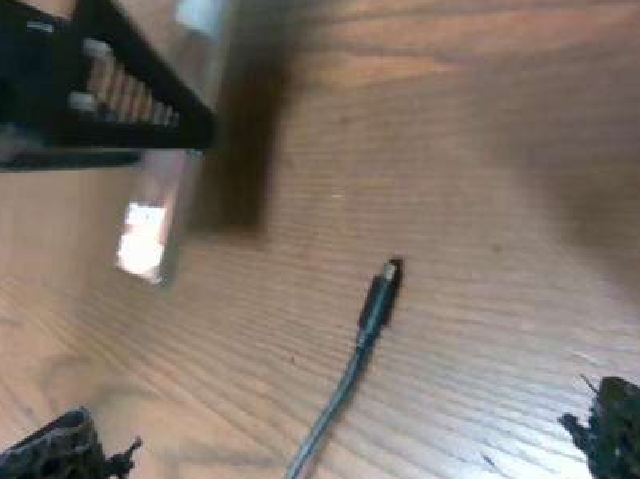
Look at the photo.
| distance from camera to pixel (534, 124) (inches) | 7.3 |
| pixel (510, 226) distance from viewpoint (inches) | 7.3 |
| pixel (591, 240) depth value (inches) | 6.5 |
